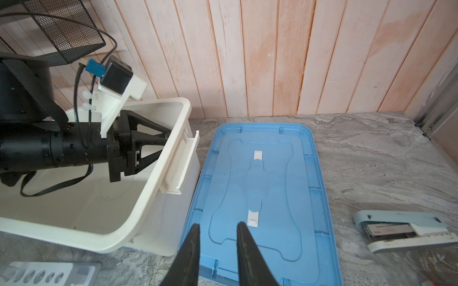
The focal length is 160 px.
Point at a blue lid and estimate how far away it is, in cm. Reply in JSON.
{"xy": [269, 184], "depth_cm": 33.0}
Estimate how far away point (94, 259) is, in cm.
31.0
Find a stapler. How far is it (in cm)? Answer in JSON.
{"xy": [399, 230], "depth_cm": 22.8}
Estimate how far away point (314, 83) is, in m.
0.40
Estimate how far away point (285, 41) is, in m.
0.35
